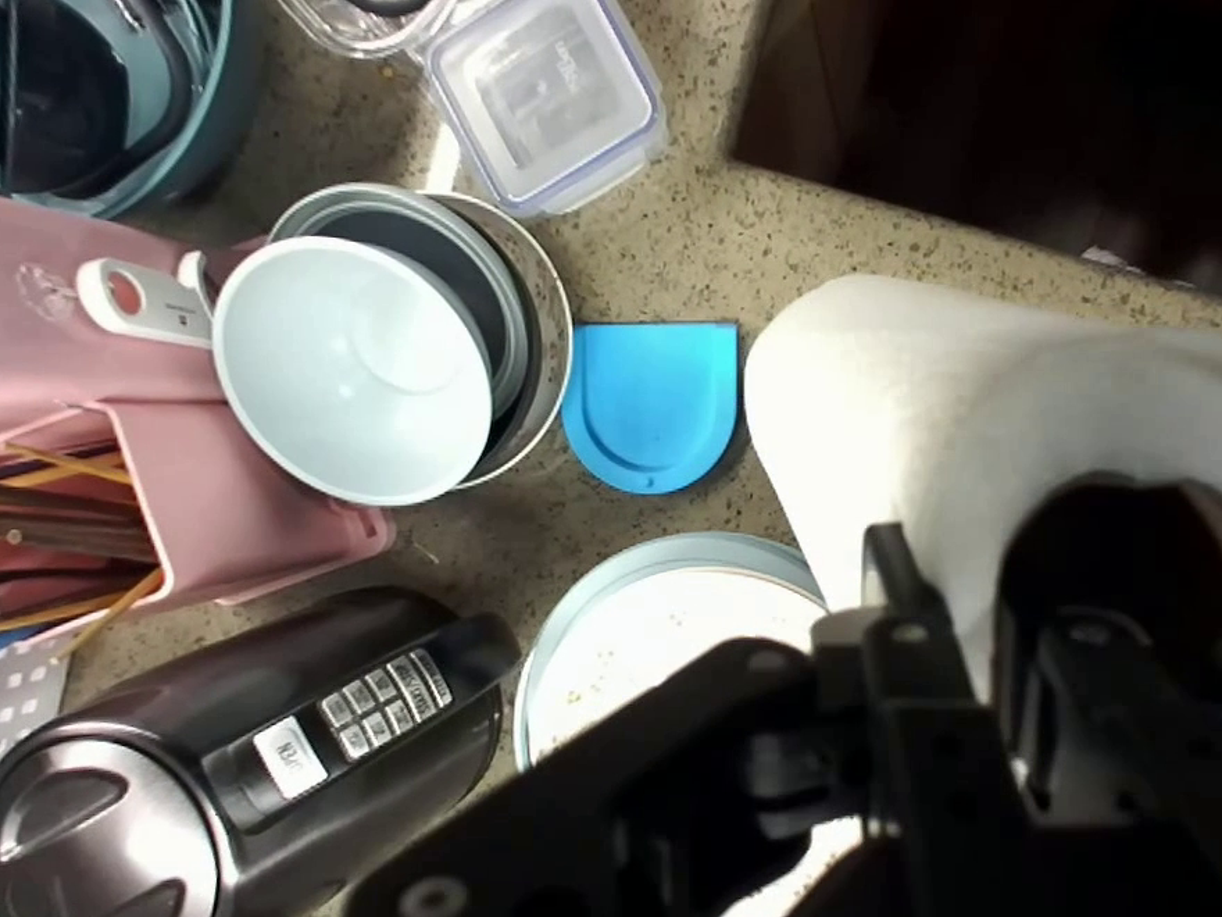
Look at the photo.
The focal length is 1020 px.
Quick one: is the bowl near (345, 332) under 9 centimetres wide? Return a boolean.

False

